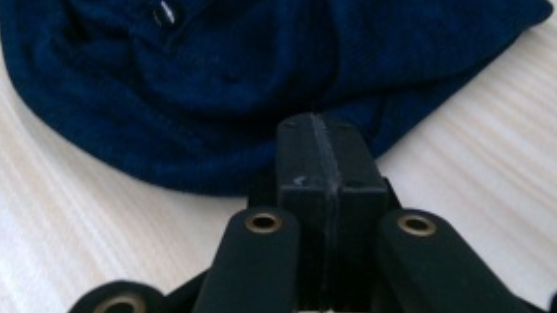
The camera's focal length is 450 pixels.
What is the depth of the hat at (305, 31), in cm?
20.0
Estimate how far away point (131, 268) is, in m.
0.158
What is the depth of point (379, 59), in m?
0.178
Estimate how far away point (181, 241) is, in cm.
16.2
